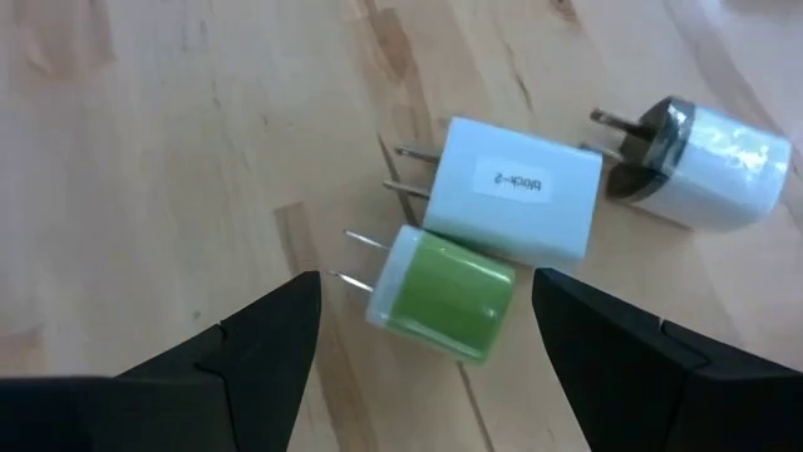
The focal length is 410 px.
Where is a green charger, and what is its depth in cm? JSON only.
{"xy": [442, 294], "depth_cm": 10.6}
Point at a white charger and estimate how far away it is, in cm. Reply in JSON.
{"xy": [698, 173], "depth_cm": 11.0}
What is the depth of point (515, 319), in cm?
13.2
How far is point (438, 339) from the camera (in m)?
0.107
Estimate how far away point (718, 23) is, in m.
0.150
